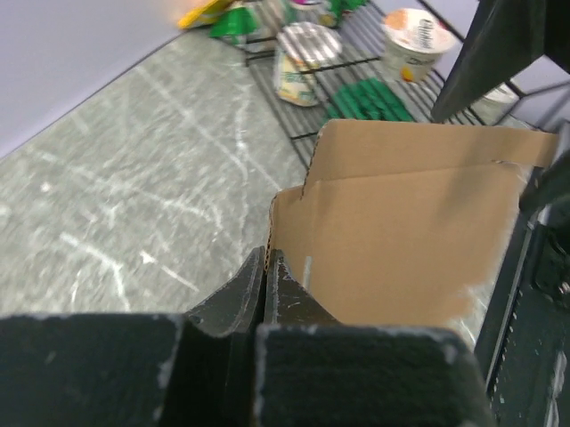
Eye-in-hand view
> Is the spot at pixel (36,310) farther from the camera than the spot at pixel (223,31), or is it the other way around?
Comparing the spot at pixel (223,31) and the spot at pixel (36,310), the more distant object is the spot at pixel (223,31).
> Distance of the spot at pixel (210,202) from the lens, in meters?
The camera is separated from the spot at pixel (210,202) by 0.511 metres.
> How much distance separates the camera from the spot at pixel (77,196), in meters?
From the lens, the spot at pixel (77,196) is about 0.499 metres away.
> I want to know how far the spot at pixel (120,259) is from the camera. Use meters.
The spot at pixel (120,259) appears at a camera distance of 0.456 metres.
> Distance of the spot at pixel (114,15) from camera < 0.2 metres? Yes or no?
no
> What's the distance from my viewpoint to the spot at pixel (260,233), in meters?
In this image, the depth of the spot at pixel (260,233) is roughly 0.492 metres.
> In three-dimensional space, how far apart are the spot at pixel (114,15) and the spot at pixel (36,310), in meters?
A string stretched from the spot at pixel (114,15) to the spot at pixel (36,310) would measure 0.472 metres.
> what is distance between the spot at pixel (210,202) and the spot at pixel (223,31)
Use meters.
Going straight from the spot at pixel (210,202) to the spot at pixel (223,31) covers 0.374 metres.
